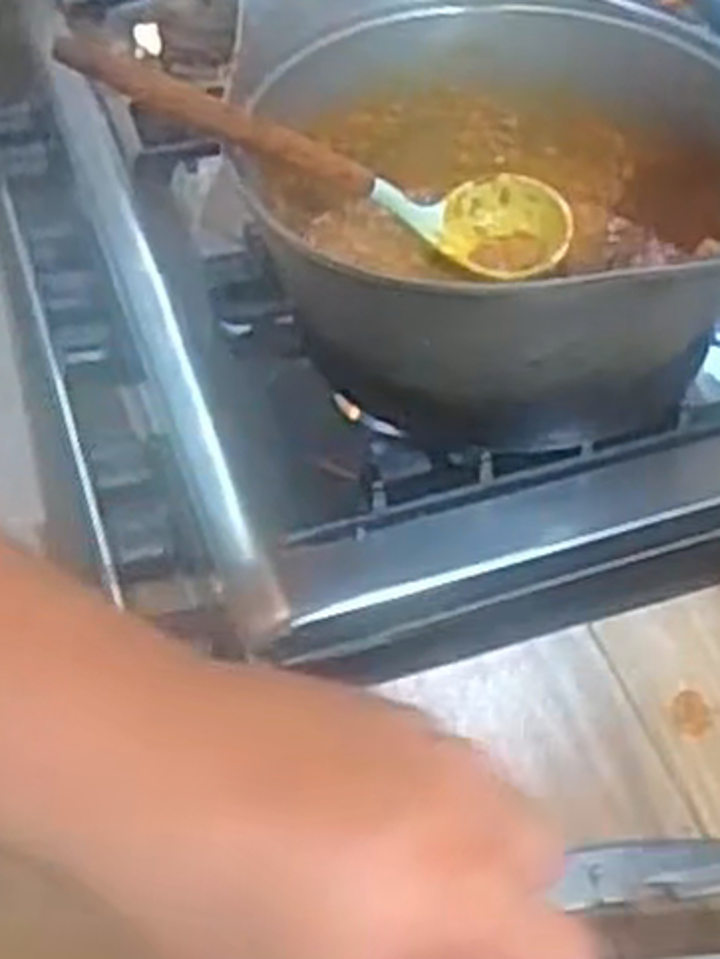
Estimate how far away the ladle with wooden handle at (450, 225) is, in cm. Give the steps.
Endpoints: (57, 61), (573, 229)
Actual size ≈ 29.2 cm
Size in pixels = √((573 - 57)² + (229 - 61)²) = 543 px
Focal length ≈ 1430 px
Distance from the camera = focal length · actual size / size in pixels = 1430 · 29.2 / 543 = 76.9 cm
